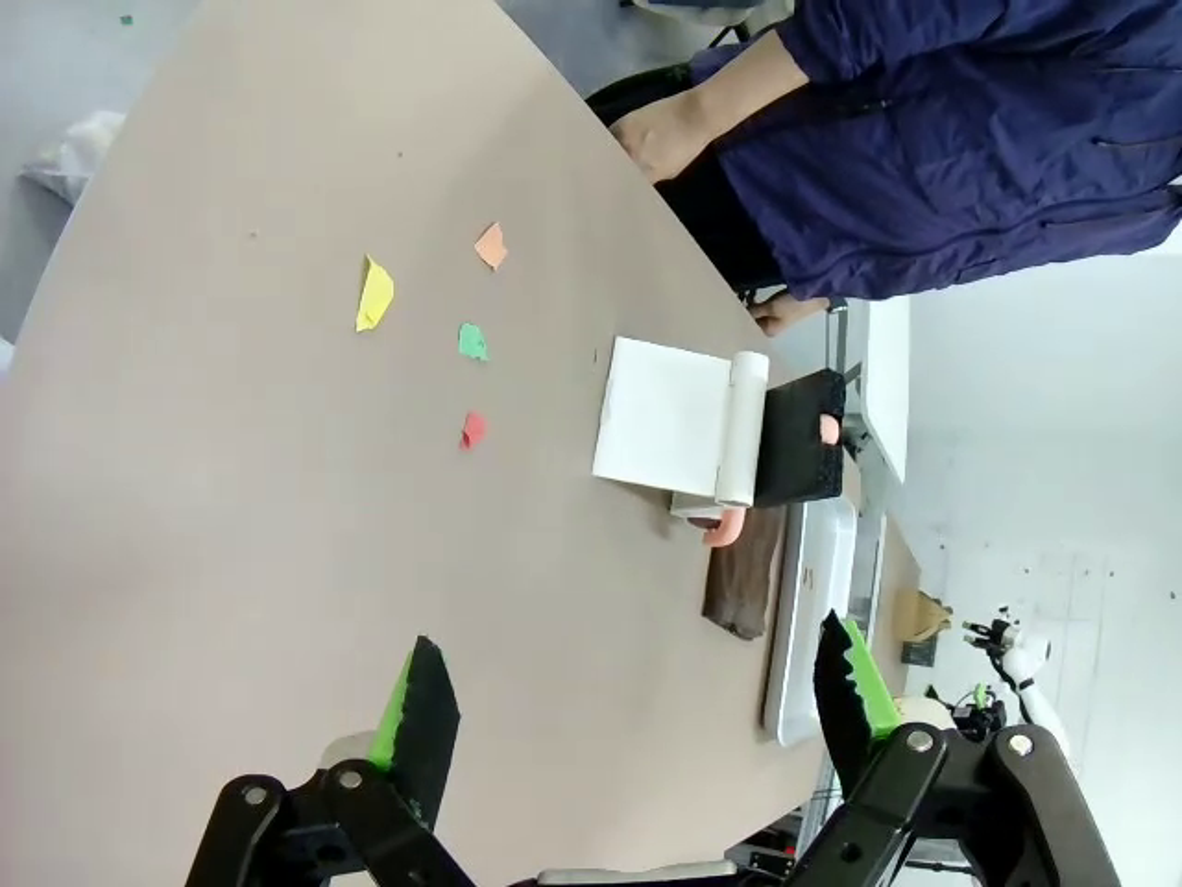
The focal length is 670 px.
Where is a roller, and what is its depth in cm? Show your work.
Location: (745, 429)
Edges: (732, 506), (751, 352)
Size in pixels = √((751 − 732)² + (506 − 352)²) = 155 px
Real size ≈ 11.0 cm
Distance = focal length × real size / size in pixels = 670 × 11.0 / 155 = 47.5 cm
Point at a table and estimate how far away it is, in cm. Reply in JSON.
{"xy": [222, 555], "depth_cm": 23.7}
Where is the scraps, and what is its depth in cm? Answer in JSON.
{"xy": [377, 294], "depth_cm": 29.6}
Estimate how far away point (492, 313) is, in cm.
36.3
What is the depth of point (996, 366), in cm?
348.1
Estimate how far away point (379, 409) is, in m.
0.30
